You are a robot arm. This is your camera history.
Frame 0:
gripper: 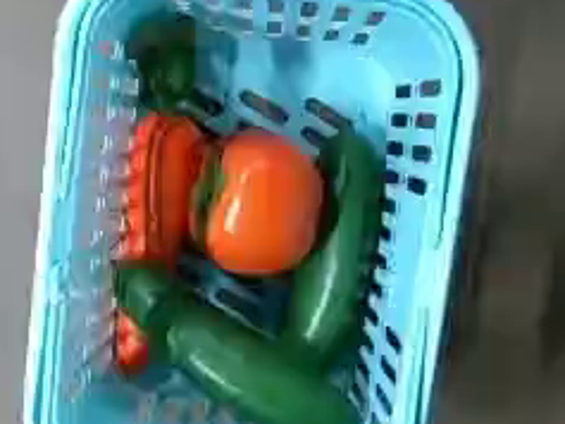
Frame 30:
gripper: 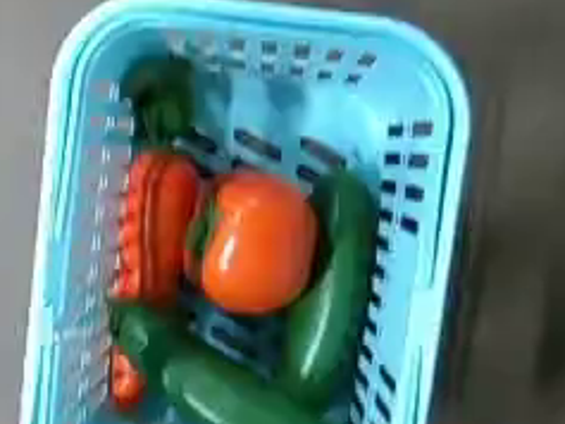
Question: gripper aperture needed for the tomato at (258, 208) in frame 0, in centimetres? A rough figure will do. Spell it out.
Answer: six centimetres

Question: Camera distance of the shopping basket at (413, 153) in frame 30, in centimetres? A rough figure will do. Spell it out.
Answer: forty-nine centimetres

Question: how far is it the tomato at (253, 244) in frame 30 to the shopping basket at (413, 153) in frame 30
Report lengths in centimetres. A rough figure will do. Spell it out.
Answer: ten centimetres

